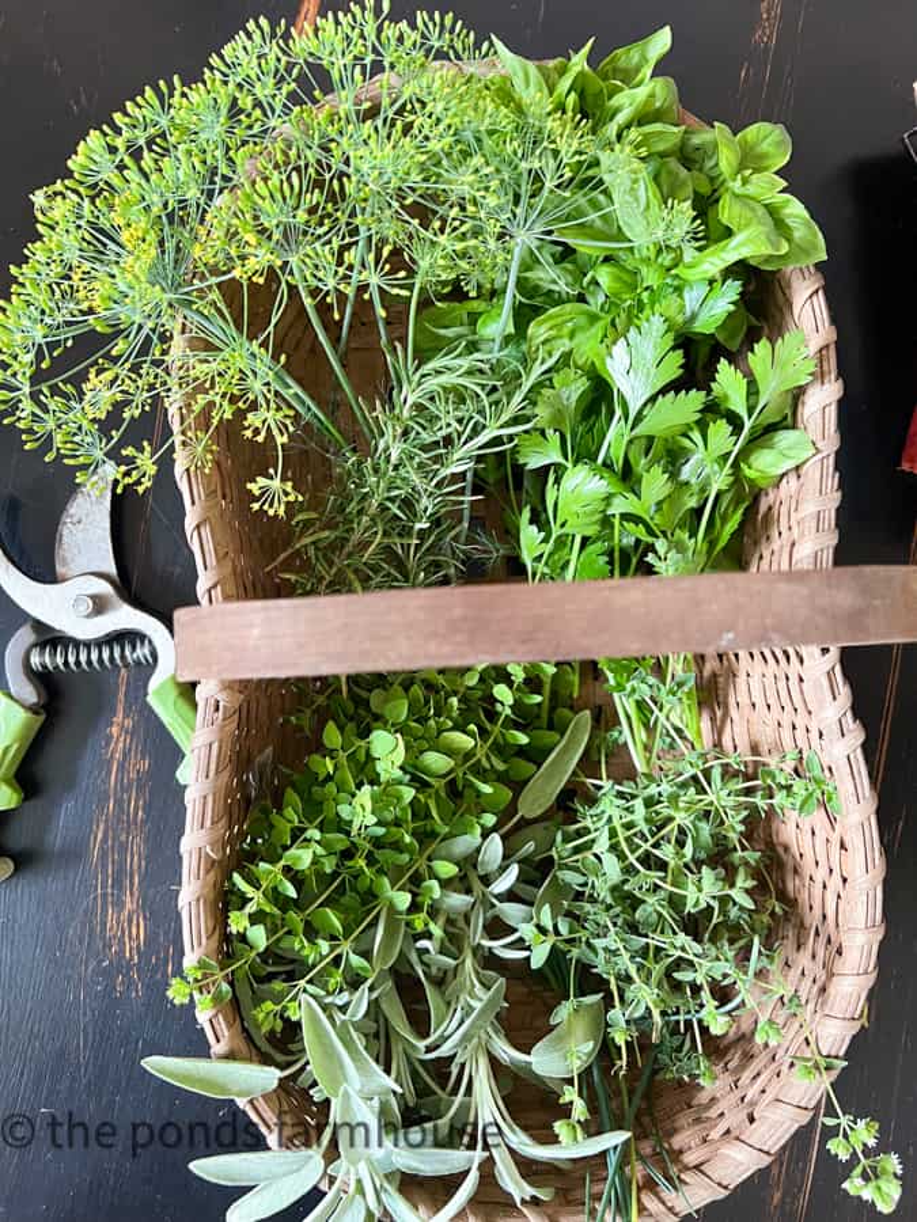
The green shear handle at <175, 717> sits 65.1 centimeters from the camera.
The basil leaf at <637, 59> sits 57.9 centimeters from the camera.
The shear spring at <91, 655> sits 64.6 centimeters from the camera.
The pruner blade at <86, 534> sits 65.9 centimeters from the camera.
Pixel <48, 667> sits 64.9 centimeters from the camera.
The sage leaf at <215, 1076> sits 51.8 centimeters from the camera.
